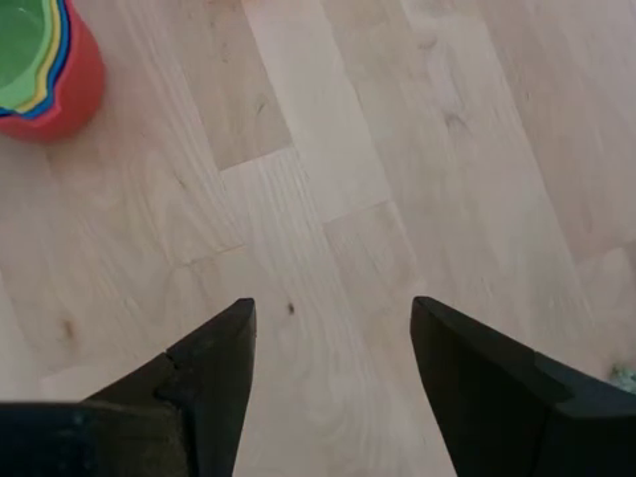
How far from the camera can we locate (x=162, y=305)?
0.818 ft

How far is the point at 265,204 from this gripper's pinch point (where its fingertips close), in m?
0.158

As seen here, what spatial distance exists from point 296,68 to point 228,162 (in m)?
0.071

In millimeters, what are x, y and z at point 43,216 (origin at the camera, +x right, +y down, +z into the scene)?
(-162, -13, 243)

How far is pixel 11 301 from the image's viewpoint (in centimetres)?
23.9

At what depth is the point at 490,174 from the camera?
275 millimetres

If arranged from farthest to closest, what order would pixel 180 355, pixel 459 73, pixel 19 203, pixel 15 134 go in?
pixel 459 73
pixel 19 203
pixel 15 134
pixel 180 355

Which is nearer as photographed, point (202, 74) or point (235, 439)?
point (235, 439)

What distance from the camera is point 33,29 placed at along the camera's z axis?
214 millimetres

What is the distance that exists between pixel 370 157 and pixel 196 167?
4.15 inches

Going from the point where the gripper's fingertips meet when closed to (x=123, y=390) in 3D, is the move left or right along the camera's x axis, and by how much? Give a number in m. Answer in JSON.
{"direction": "left", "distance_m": 0.032}

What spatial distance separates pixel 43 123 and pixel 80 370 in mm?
140

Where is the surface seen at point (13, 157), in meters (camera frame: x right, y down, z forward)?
(-0.180, -0.048, 0.242)

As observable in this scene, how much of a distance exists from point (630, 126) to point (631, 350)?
142 mm

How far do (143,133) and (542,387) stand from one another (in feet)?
0.810

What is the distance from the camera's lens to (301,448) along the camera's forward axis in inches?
10.08

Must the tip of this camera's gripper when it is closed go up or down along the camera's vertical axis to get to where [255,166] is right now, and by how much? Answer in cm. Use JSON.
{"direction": "up", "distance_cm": 6.3}

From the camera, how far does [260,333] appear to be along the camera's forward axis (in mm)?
255

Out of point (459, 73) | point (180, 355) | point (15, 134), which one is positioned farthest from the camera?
point (459, 73)

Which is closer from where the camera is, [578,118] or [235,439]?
[235,439]

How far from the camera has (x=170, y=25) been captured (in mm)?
255

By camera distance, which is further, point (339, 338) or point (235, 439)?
point (339, 338)

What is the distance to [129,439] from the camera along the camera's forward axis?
42mm

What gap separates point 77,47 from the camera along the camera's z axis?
20.0 cm

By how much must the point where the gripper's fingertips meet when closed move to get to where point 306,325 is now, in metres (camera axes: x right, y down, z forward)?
(-0.011, 0.033, 0.149)

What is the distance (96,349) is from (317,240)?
0.477 feet

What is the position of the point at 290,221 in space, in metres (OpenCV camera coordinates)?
(-0.017, -0.010, 0.260)
